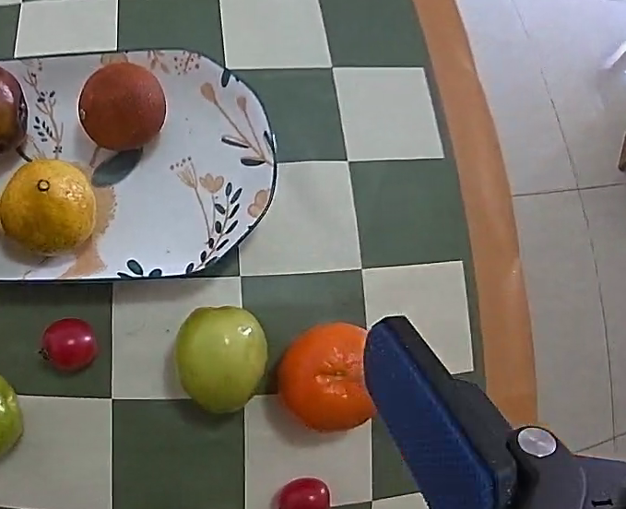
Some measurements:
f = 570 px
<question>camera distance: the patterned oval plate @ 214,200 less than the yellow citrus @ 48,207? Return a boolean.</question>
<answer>False</answer>
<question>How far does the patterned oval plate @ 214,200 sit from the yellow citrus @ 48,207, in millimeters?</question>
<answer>109 mm.</answer>
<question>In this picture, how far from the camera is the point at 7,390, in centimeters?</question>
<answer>28.6 cm.</answer>
